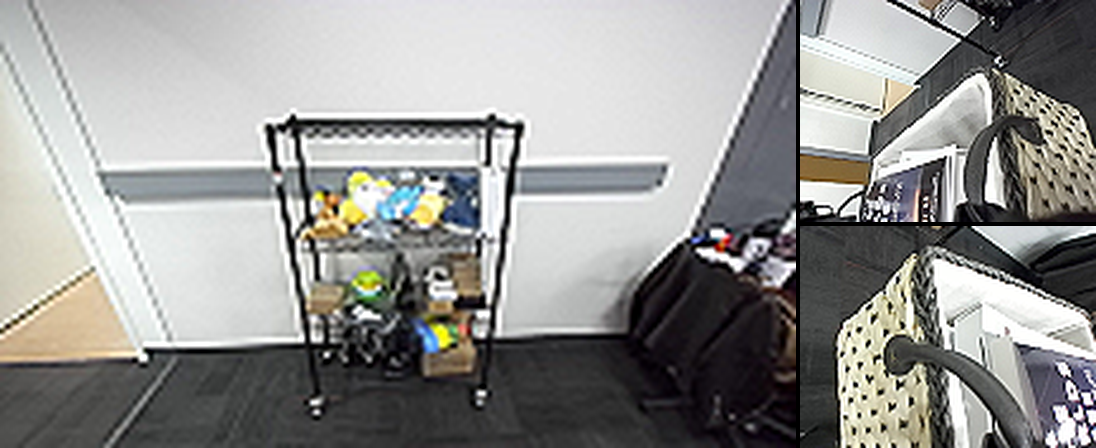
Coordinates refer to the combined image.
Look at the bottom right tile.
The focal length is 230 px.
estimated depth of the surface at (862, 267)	1.142 m
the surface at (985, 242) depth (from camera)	1.863 m
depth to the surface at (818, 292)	0.969 m
